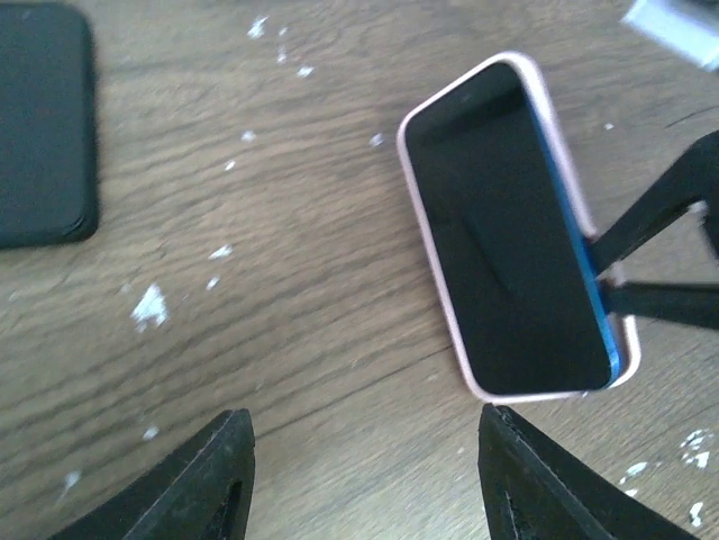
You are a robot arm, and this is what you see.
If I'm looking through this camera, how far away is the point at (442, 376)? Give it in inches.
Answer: Approx. 8.9 inches.
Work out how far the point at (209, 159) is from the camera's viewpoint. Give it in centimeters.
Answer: Approx. 24.6 centimeters.
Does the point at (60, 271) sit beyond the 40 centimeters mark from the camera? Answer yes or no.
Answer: No.
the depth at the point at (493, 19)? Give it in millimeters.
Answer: Approx. 338 millimeters.
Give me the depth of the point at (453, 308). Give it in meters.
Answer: Approx. 0.224 meters.
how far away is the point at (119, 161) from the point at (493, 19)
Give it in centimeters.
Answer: Approx. 28.9 centimeters.
